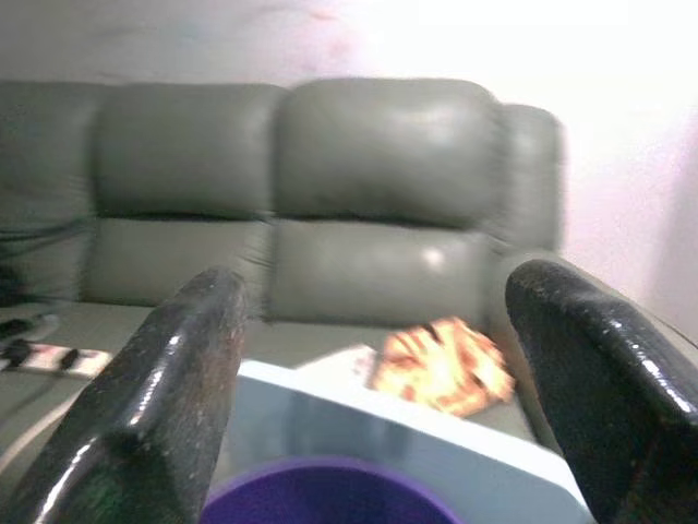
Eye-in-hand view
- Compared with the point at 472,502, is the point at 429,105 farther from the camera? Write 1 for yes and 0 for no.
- 1
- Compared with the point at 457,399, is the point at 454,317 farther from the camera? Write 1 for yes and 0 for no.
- 1
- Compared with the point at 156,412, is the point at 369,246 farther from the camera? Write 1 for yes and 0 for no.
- 1
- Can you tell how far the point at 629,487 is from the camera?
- 6.3 cm
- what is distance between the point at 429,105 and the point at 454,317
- 45.3 cm
